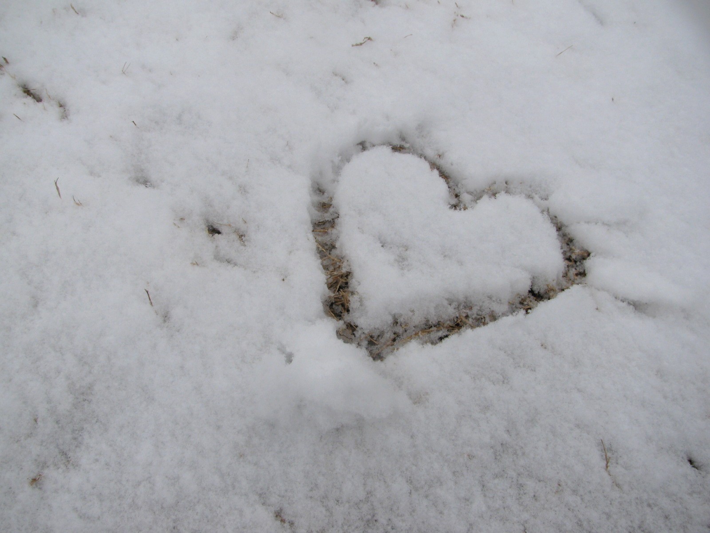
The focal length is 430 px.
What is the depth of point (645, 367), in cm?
42.5
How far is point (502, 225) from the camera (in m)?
0.499
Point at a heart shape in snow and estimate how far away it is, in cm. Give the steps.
Location: (430, 252)
Edges: (315, 237), (581, 269)
Size in the image = √((581 − 315)² + (269 − 237)²) = 268 px
Actual size ≈ 30.0 cm
Distance from the camera = focal length × actual size / size in the image = 430 × 30.0 / 268 = 48.1 cm
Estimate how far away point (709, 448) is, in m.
0.395
